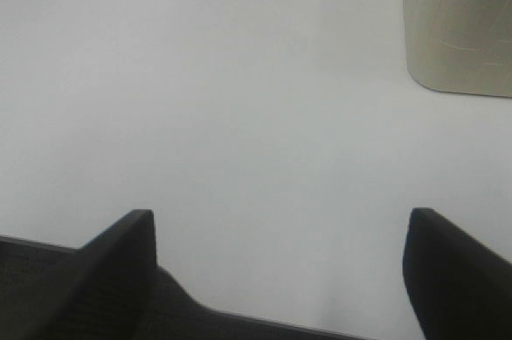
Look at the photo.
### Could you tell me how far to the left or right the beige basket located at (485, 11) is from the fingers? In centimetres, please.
I'd say 14.8 cm right.

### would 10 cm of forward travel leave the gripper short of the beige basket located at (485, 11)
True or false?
True

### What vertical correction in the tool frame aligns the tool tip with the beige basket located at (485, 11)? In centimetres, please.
Should be 3.8 cm up.

